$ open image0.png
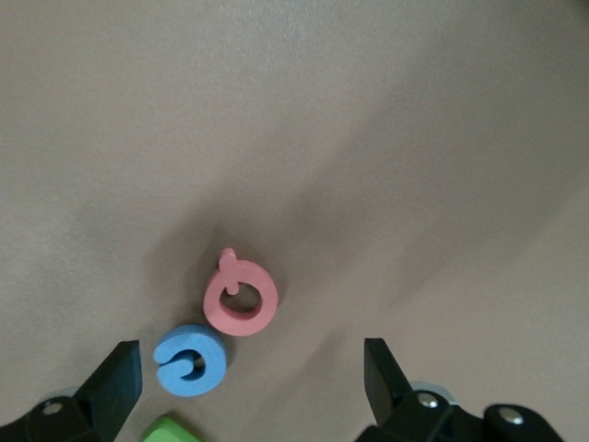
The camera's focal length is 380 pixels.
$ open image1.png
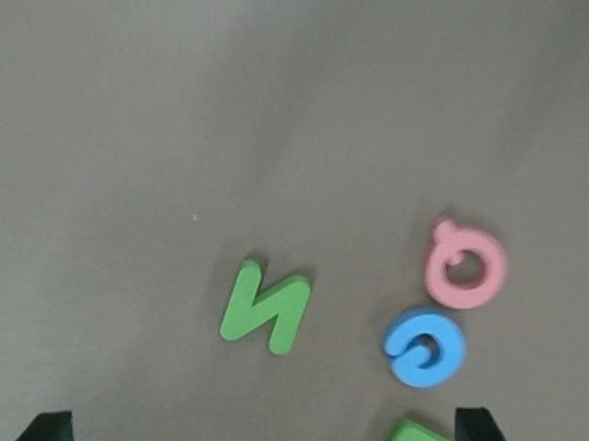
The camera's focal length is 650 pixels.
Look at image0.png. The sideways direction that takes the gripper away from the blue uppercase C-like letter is right.
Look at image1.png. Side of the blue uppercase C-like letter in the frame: right.
